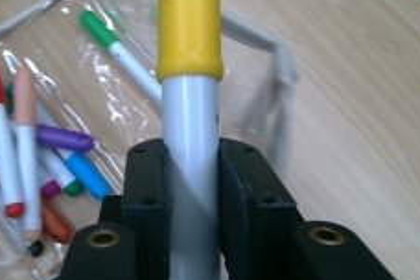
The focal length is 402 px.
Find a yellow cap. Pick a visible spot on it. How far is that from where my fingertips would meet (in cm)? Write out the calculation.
Where the fingertips would meet: at (187, 167), depth ≈ 11.2 cm
Yellow cap: at (187, 6), depth ≈ 11.2 cm
Ahead = object depth − fingertip depth = 11.2 − 11.2 = 0.0 cm
Right of the fingertips ≈ 0.0 cm
Down from the fingertips ≈ -4.5 cm
Distance = √(ahead² + right² + down²) = √(0.0² + 0.0² + (-4.5)²) = 4.5 cm
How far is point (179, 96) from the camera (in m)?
0.109
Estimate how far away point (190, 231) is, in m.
0.098
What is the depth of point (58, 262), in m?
0.321
